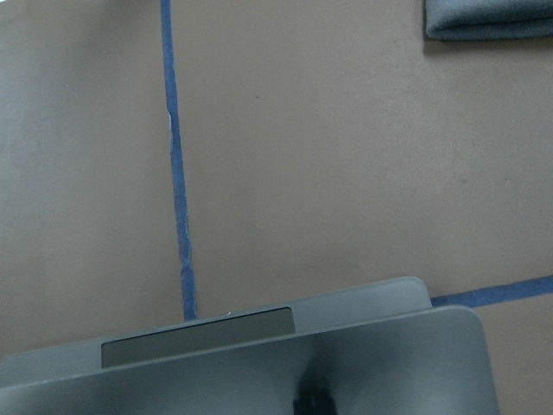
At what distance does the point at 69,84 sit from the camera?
38.2 centimetres

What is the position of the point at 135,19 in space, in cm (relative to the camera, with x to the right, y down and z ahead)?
(-14.0, -18.4, 39.2)

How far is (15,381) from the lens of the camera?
11.14 inches

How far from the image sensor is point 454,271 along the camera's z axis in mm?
253

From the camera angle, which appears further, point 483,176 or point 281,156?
point 281,156

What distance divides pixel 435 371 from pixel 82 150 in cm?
32.2

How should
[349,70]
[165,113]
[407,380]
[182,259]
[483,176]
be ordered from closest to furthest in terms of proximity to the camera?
[407,380] → [483,176] → [182,259] → [349,70] → [165,113]

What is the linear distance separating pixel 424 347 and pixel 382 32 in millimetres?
251

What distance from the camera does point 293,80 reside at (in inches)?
12.91

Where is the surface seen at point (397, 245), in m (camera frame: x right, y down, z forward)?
(0.079, 0.026, 0.266)

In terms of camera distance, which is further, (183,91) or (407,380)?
(183,91)

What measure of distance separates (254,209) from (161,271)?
83 mm

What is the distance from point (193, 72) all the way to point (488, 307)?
11.51 inches

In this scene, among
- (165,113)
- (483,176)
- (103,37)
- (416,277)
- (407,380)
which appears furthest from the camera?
(103,37)

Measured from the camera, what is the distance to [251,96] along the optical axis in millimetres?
331

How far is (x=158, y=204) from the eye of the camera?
0.32 m

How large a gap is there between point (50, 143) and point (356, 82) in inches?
10.84

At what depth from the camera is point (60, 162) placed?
1.157ft

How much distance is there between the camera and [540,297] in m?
0.24

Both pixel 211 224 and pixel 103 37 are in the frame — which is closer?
pixel 211 224

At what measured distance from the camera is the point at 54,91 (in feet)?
1.26

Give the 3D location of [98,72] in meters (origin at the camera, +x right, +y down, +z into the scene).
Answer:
(-0.170, -0.127, 0.379)

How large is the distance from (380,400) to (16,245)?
12.18 inches
